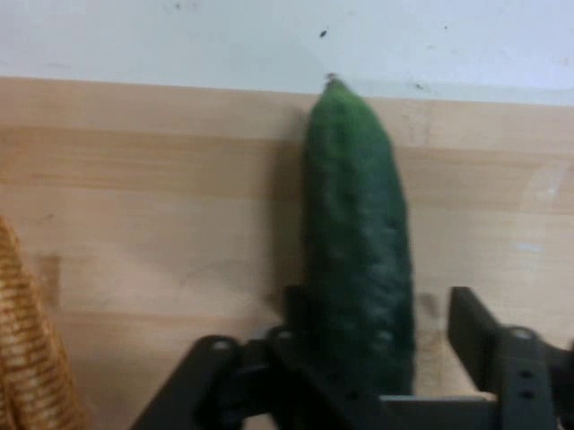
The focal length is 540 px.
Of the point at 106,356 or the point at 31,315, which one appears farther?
the point at 106,356

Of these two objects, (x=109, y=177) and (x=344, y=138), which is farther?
(x=109, y=177)

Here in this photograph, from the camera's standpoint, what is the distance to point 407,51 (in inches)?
9.51

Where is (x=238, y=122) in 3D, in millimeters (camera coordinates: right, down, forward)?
(-22, -40, 237)

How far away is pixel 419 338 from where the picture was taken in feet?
0.76

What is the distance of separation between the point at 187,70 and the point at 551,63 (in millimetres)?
161

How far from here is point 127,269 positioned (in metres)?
0.23

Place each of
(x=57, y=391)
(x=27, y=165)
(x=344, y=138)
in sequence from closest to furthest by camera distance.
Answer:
(x=57, y=391) → (x=344, y=138) → (x=27, y=165)

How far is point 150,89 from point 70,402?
13.6 cm

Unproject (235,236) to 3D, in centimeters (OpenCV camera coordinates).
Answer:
(-2.3, 1.0, 23.4)

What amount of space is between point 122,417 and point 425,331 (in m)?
0.13

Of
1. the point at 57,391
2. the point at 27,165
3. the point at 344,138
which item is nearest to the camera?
the point at 57,391

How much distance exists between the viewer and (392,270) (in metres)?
0.18

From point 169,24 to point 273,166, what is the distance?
77 mm

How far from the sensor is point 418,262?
0.23 meters

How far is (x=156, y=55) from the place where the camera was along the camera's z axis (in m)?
0.24

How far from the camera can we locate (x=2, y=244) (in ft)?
0.50

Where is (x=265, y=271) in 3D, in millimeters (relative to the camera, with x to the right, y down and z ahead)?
(-10, 25, 233)

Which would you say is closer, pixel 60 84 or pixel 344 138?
pixel 344 138

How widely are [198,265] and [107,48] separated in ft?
0.34

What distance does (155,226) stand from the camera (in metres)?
0.23

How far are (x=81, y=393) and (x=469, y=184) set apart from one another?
7.38 inches

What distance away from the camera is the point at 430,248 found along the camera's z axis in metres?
0.23
